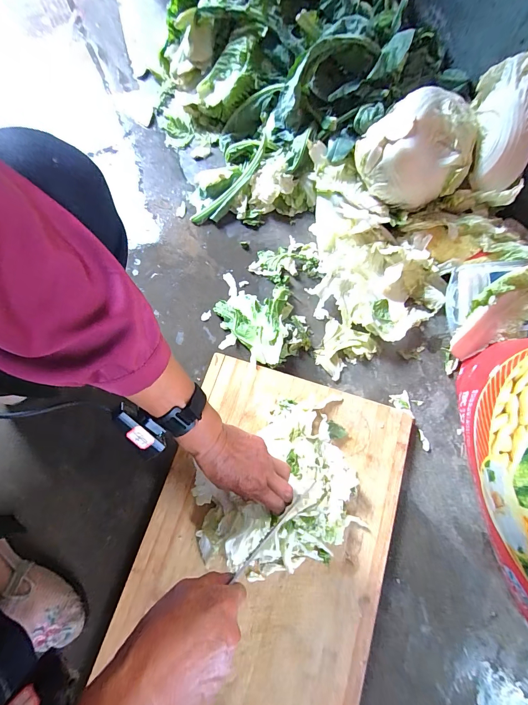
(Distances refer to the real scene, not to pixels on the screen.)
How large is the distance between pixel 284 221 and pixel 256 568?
2.113 feet

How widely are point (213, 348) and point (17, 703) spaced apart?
47.4 cm

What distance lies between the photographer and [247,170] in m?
0.686

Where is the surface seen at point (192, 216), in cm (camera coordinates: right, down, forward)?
(-15.1, -28.7, 68.9)

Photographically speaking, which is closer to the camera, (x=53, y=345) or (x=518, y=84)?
(x=53, y=345)

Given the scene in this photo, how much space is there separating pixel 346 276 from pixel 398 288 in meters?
0.111

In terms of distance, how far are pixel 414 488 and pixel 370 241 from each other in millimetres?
452

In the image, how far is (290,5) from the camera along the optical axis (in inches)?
25.57

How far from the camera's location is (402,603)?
1.625 ft

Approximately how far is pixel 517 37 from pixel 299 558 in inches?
35.54

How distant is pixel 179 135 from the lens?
751 mm

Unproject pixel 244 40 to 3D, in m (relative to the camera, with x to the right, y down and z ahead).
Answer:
(-0.040, -0.634, 0.662)

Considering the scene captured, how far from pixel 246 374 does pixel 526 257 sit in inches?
20.95

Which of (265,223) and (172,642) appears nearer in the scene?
(172,642)

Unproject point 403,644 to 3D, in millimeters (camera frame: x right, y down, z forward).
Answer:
(207, 433, 483)

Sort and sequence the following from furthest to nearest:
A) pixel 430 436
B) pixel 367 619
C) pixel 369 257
pixel 369 257 → pixel 430 436 → pixel 367 619

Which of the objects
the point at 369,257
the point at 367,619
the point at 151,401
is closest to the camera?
the point at 151,401

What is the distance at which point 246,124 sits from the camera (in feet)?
2.356

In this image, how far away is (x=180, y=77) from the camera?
0.721 meters

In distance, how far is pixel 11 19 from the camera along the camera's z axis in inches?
37.67

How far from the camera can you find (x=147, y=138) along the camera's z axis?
2.527 ft

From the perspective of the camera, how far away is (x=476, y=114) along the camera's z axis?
0.569 m
